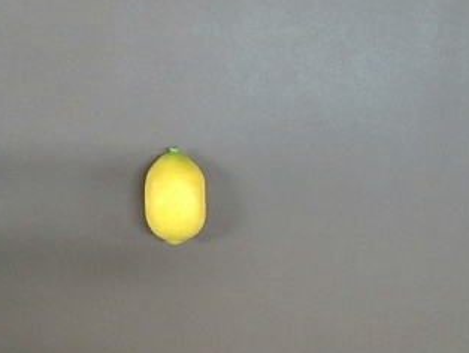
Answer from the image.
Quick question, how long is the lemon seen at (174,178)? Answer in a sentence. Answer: My estimate is 9.0 cm.
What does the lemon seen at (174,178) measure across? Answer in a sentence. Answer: I'd say 5.5 cm.
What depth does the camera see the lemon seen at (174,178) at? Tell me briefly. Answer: Around 52.7 cm.
